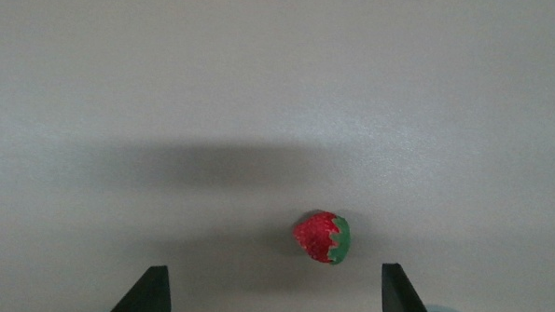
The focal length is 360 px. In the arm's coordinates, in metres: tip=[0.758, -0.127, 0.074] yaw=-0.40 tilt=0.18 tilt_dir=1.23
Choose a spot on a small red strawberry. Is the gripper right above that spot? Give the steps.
Small red strawberry: pixel (324, 236)
Where the gripper would land: (285, 232)
Error right in the image ~ 0.026 m
Error up in the image ~ 0.001 m
Image right, in the arm's axes = (cos(yaw), sin(yaw)) = (cos(-0.40), sin(-0.40)) = (0.921, -0.389)
Image up, in the arm's axes = (-sin(yaw), cos(yaw)) = (0.389, 0.921)
Move = error right * image right + error up * image up = 0.026 * (0.921, -0.389) + 0.001 * (0.389, 0.921) = (0.024, -0.009) m
New position = tip + move = (0.758, -0.127) + (0.024, -0.009) = (0.782, -0.136) m
Length of the move = sqrt(0.024**2 + (-0.009)**2) = 0.026 m
Lined up (within 0.02 m)? 0.026 >= 0.02, so no
